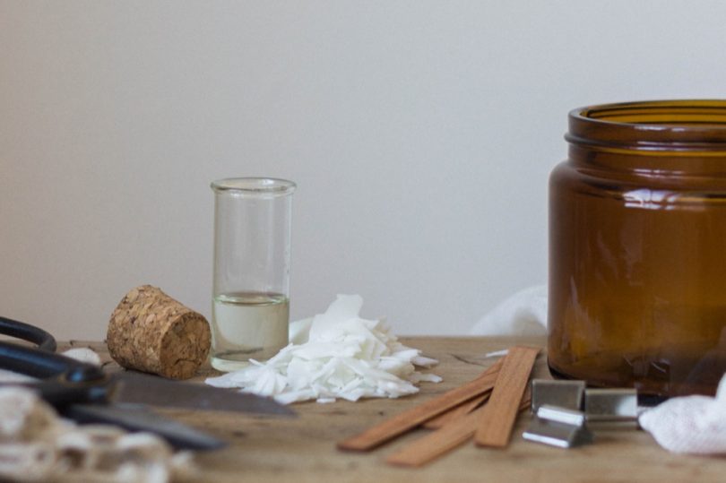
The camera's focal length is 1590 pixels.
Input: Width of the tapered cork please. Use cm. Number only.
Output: 2.3
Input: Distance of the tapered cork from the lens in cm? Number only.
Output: 46.6
